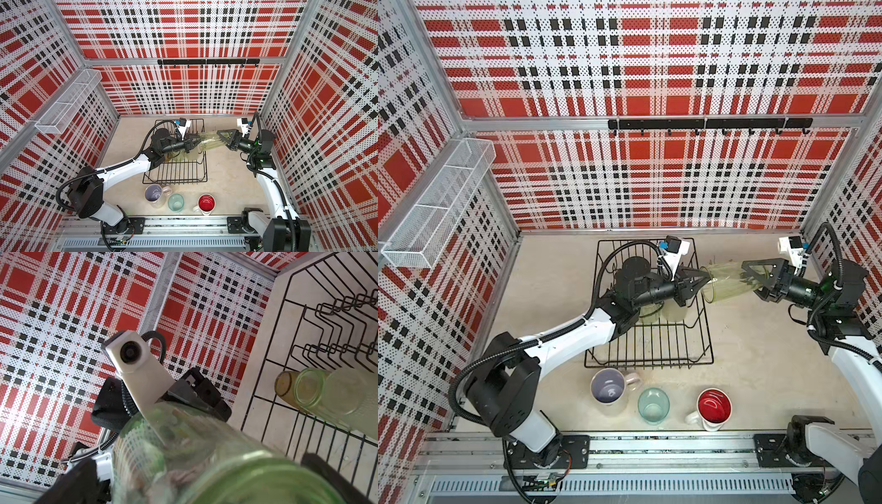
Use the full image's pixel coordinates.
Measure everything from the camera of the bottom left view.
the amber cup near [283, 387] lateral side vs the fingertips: right
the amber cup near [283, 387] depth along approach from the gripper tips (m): 0.29
